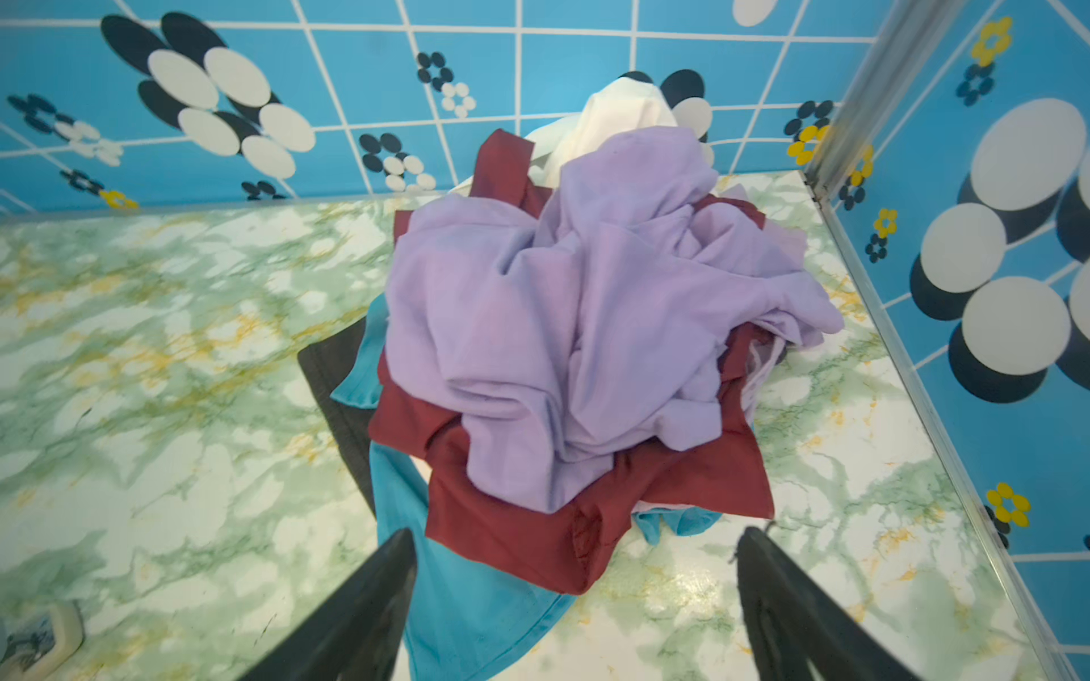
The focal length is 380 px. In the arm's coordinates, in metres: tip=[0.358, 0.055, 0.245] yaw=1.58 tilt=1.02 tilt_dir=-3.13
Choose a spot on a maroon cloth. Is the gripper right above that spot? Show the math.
Maroon cloth: at (554, 549)
Spot straight below the gripper: (573, 566)
Offset right in the picture: about -0.012 m
Offset up in the picture: about 0.009 m
Picture right, in the arm's axes = (cos(yaw), sin(yaw)) = (cos(1.58), sin(1.58)) = (-0.009, 1.000)
Picture up, in the arm's axes = (-sin(yaw), cos(yaw)) = (-1.000, -0.009)
Move = offset right * picture right + offset up * picture up = -0.012 * (-0.009, 1.000) + 0.009 * (-1.000, -0.009) = (-0.009, -0.012) m
New position = tip + move = (0.358, 0.055) + (-0.009, -0.012) = (0.349, 0.043) m
Distance to move = sqrt((-0.009)^2 + (-0.012)^2) = 0.015 m
Lined up (within 0.02 m)? 0.015 < 0.02, so yes
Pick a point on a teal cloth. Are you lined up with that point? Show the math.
Teal cloth: at (687, 521)
Spot straight below the gripper: (573, 566)
Offset right in the picture: about 0.089 m
Offset up in the picture: about 0.030 m
Picture right, in the arm's axes = (cos(yaw), sin(yaw)) = (cos(1.58), sin(1.58)) = (-0.009, 1.000)
Picture up, in the arm's axes = (-sin(yaw), cos(yaw)) = (-1.000, -0.009)
Move = offset right * picture right + offset up * picture up = 0.089 * (-0.009, 1.000) + 0.030 * (-1.000, -0.009) = (-0.031, 0.089) m
New position = tip + move = (0.358, 0.055) + (-0.031, 0.089) = (0.327, 0.144) m
Distance to move = sqrt((-0.031)^2 + 0.089^2) = 0.094 m
Lined up (within 0.02 m)? 0.094 >= 0.02, so no
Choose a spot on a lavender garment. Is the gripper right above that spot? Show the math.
Lavender garment: at (562, 322)
Spot straight below the gripper: (573, 566)
Offset right in the picture: about -0.005 m
Offset up in the picture: about 0.107 m
Picture right, in the arm's axes = (cos(yaw), sin(yaw)) = (cos(1.58), sin(1.58)) = (-0.009, 1.000)
Picture up, in the arm's axes = (-sin(yaw), cos(yaw)) = (-1.000, -0.009)
Move = offset right * picture right + offset up * picture up = -0.005 * (-0.009, 1.000) + 0.107 * (-1.000, -0.009) = (-0.107, -0.006) m
New position = tip + move = (0.358, 0.055) + (-0.107, -0.006) = (0.251, 0.049) m
Distance to move = sqrt((-0.107)^2 + (-0.006)^2) = 0.107 m
Lined up (within 0.02 m)? 0.107 >= 0.02, so no
